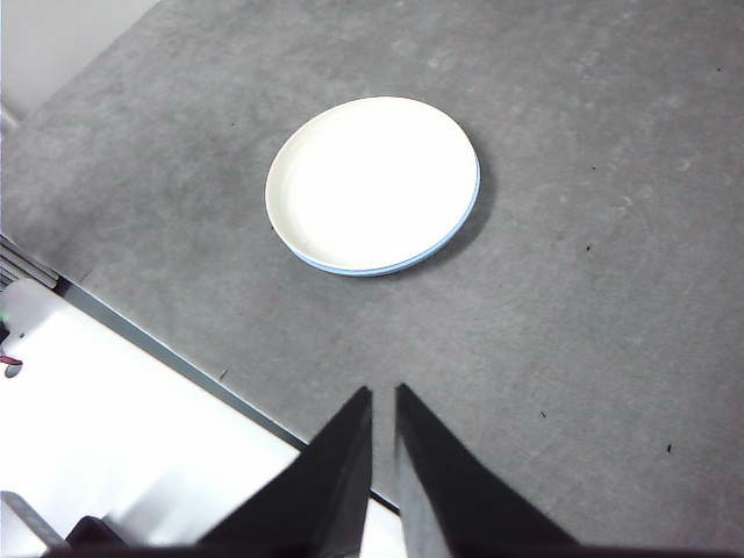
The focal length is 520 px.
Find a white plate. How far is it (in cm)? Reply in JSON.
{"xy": [373, 183], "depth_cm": 51.7}
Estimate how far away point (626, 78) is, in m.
0.52
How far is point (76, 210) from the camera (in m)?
0.62
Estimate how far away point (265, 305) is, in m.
0.49
